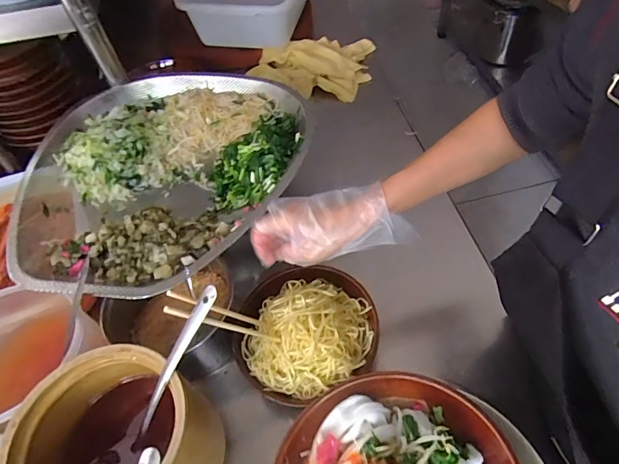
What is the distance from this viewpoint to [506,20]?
2.088 meters

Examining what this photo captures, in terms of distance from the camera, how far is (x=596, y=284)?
0.752 ft

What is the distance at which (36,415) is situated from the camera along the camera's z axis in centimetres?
42.7

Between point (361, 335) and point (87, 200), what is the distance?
446 mm

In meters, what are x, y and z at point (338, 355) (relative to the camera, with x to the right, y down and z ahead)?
(0.037, 0.149, 0.511)

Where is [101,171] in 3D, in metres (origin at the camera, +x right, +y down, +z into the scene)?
(-0.308, -0.092, 0.672)

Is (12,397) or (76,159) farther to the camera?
(76,159)

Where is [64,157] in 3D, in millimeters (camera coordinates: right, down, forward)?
(-358, -111, 665)

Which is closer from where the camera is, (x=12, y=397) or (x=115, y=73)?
(x=12, y=397)

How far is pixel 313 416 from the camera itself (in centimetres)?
34.0

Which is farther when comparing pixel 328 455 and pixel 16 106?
pixel 16 106

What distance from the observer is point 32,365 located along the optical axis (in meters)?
0.578

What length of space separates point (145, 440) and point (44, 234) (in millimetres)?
422

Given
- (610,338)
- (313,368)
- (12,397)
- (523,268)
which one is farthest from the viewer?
(12,397)

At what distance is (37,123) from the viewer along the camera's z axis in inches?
32.45

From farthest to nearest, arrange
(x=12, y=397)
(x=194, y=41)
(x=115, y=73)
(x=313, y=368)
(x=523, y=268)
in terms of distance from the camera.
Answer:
(x=194, y=41), (x=115, y=73), (x=12, y=397), (x=313, y=368), (x=523, y=268)

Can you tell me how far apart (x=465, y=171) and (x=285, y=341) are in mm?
288

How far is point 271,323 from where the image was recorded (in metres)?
0.533

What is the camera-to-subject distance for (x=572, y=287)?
0.249 m

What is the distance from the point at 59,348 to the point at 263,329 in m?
0.281

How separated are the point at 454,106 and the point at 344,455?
7.866 ft

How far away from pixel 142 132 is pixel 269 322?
38.5 centimetres

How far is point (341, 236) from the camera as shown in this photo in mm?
447
